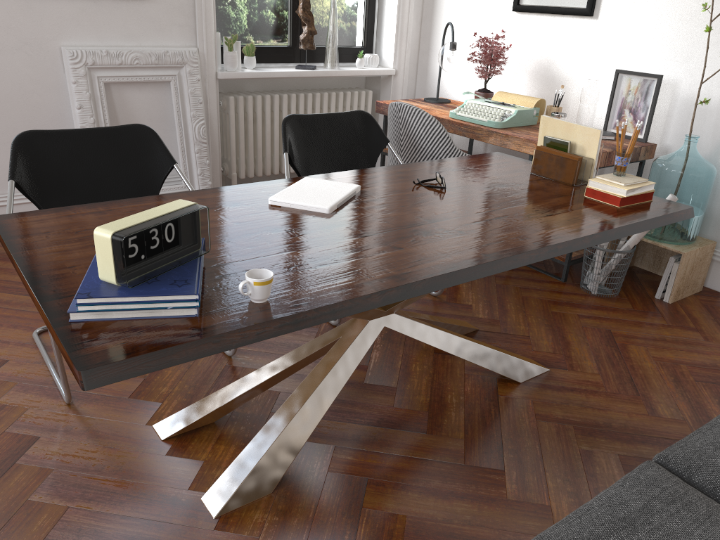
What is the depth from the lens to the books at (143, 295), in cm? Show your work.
Edge pixels: (80, 285), (202, 280)
Physical span parallel to the image plane ≈ 28.7 cm
Span in pixels = √((202 − 80)² + (285 − 280)²) = 122 px
Focal length ≈ 620 px
Depth = focal length × physical span / span in pixels = 620 × 28.7 / 122 = 145.9 cm
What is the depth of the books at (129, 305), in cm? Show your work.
Edge pixels: (77, 291), (201, 290)
Physical span parallel to the image plane ≈ 29.5 cm
Span in pixels = √((201 − 77)² + (291 − 290)²) = 124 px
Depth = focal length × physical span / span in pixels = 620 × 29.5 / 124 = 147.5 cm
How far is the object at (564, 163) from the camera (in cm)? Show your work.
Edge pixels: (531, 165), (586, 180)
Physical span parallel to the image plane ≈ 24.2 cm
Span in pixels = √((586 − 531)² + (180 − 165)²) = 57 px
Depth = focal length × physical span / span in pixels = 620 × 24.2 / 57 = 263.2 cm
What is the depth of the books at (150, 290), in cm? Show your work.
Edge pixels: (82, 280), (201, 278)
Physical span parallel to the image plane ≈ 27.9 cm
Span in pixels = √((201 − 82)² + (280 − 278)²) = 119 px
Depth = focal length × physical span / span in pixels = 620 × 27.9 / 119 = 145.4 cm
